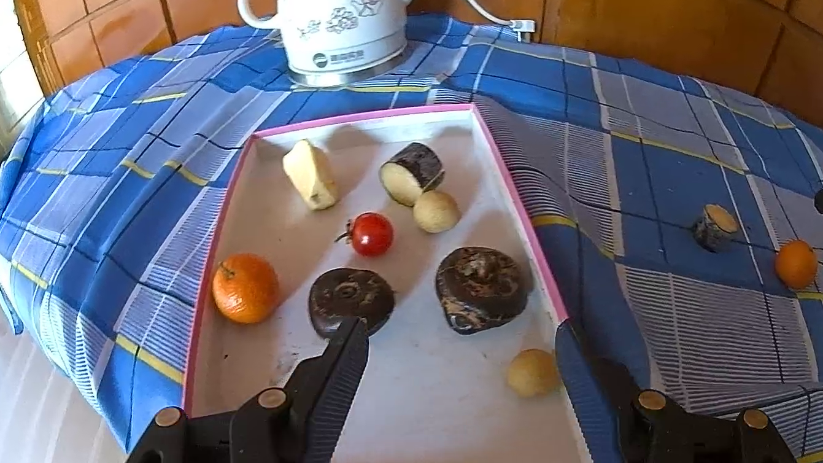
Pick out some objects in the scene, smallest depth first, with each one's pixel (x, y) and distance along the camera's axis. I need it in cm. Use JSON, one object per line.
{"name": "yellow round potato", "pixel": [532, 373], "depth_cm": 16.1}
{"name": "orange fruit", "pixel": [245, 287], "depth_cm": 17.1}
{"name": "cut eggplant piece", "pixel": [337, 295], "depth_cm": 17.8}
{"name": "cut eggplant piece", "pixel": [479, 289], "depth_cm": 18.3}
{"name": "red cherry tomato", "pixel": [369, 234], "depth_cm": 21.1}
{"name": "yellow round potato", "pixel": [434, 211], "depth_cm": 22.4}
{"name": "pale yellow fruit chunk", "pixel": [307, 167], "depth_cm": 23.1}
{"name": "cut eggplant piece", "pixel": [415, 169], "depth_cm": 23.2}

